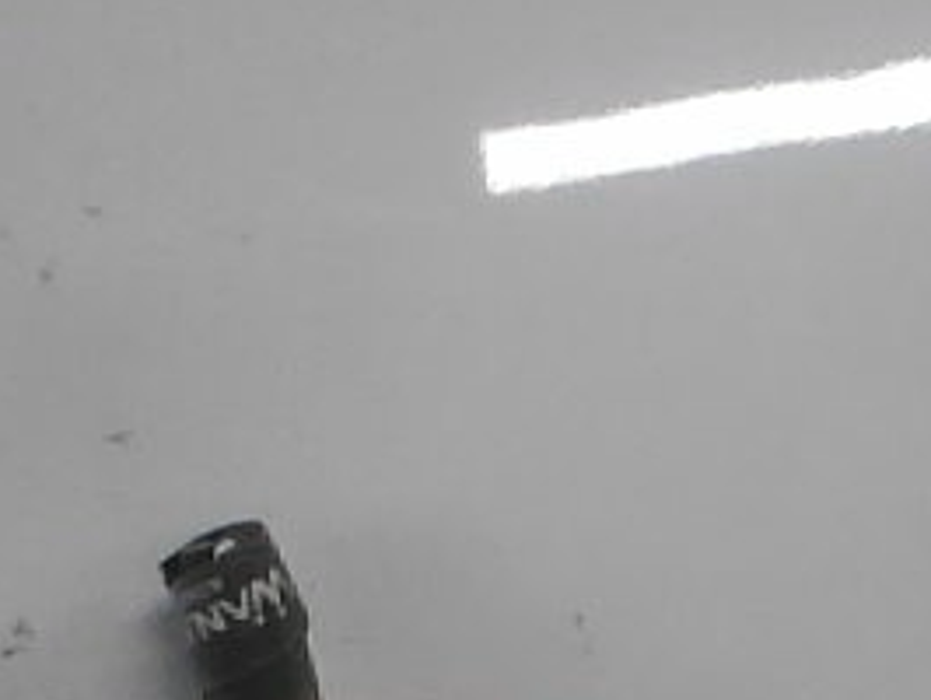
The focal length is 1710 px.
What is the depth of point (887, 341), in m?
0.334
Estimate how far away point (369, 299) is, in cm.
31.3
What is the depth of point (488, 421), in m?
0.322
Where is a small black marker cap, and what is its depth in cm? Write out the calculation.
Position in the image: (232, 586)
Opposite edges: (201, 676), (305, 643)
Apparent size = √((305 - 201)² + (676 - 643)²) = 109 px
Real size ≈ 1.8 cm
Depth = focal length × real size / apparent size = 1710 × 1.8 / 109 = 28.2 cm
